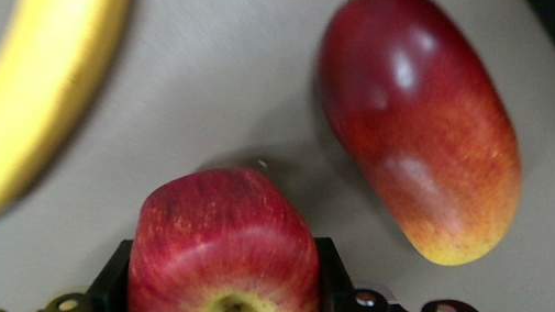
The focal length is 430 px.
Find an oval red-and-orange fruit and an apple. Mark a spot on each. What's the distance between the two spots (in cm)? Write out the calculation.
Oval red-and-orange fruit: at (415, 125), depth ≈ 15.2 cm
Apple: at (225, 253), depth ≈ 12.8 cm
Offset in the image plane ≈ 7.6 cm
Depth offset = 15.2 - 12.8 = 2.4 cm
Distance = √(offset in the image plane² + depth offset²) = √(7.6² + 2.4²) = 8.0 cm
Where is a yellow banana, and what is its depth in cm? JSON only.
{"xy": [37, 65], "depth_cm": 16.1}
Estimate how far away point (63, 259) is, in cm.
20.6
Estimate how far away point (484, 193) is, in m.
0.158
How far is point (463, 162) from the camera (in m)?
0.154
